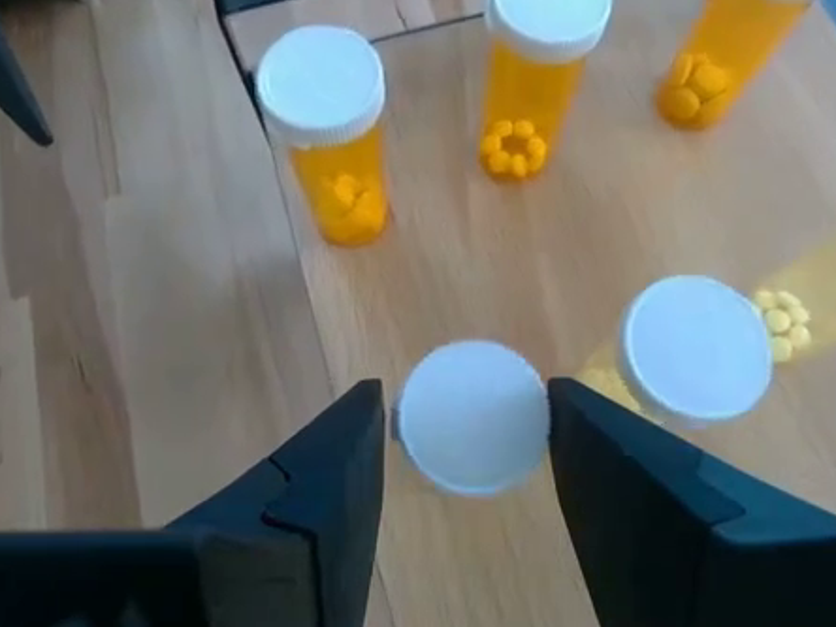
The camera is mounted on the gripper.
Input: Do you know how wide the white-capped yellow bottle near (473, 417) is? No need to be exact.
Output: around 26 mm
Input: Say which is nearer to the lens: the orange bottles near (326, 153) or the white-capped yellow bottle near (473, 417).
Output: the white-capped yellow bottle
